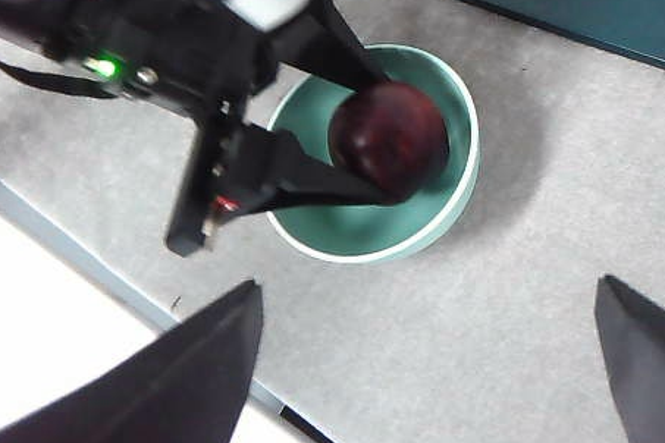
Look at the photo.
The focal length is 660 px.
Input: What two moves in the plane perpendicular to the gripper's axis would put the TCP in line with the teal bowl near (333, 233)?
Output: It's 51 mm to the left and 101 mm down in the gripper's frame.
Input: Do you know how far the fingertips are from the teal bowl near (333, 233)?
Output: It's 235 mm.
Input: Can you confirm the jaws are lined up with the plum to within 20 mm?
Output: no
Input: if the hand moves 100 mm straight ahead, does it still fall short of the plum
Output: yes
